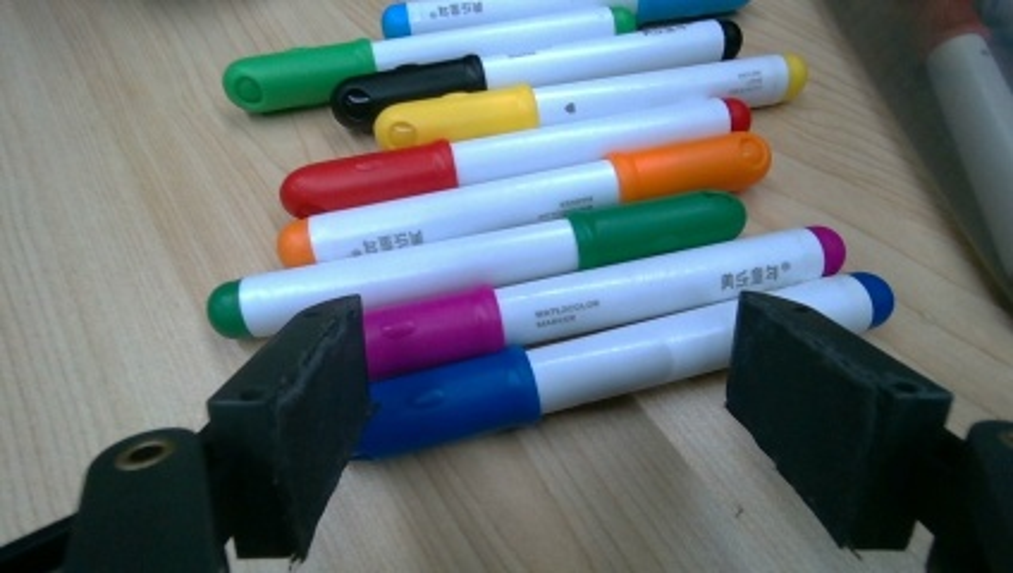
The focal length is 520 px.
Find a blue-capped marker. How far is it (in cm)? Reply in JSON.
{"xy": [486, 395], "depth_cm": 10.8}
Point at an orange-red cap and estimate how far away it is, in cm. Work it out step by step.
Pixel: (722, 161)
Edges: (687, 143), (695, 190)
Size in the image = sqrt((695 - 687)**2 + (190 - 143)**2) = 48 px
Physical size ~ 1.3 cm
Depth = focal length * physical size / size in the image = 520 * 1.3 / 48 = 14.1 cm
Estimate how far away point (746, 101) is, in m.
0.162
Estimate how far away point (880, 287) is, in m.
0.122
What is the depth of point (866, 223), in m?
0.148
